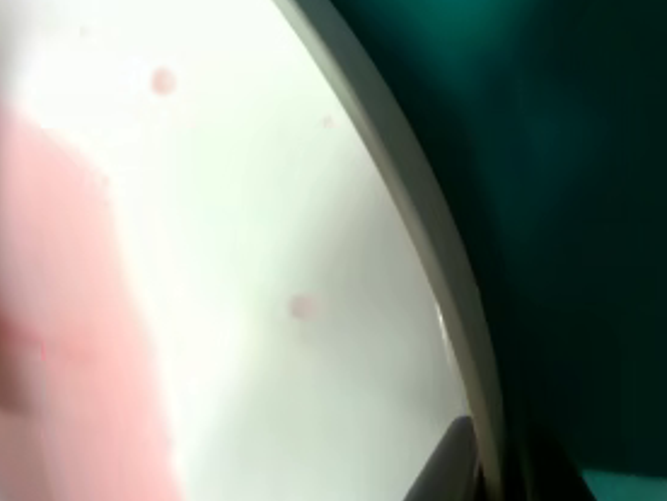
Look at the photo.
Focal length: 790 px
farther object (the surface at 97,189 | the surface at 602,272)	The surface at 97,189.
the surface at 501,315 depth estimate	10 cm.
3D distance between the surface at 97,189 and the surface at 501,315	6 cm.
depth at the surface at 414,180	9 cm.
3D dist the surface at 503,451 to the surface at 414,180	3 cm.
straight-line distance the surface at 602,272 to the surface at 472,422	2 cm.
the surface at 503,451 depth (from camera)	10 cm.
viewer distance to the surface at 656,248	8 cm.
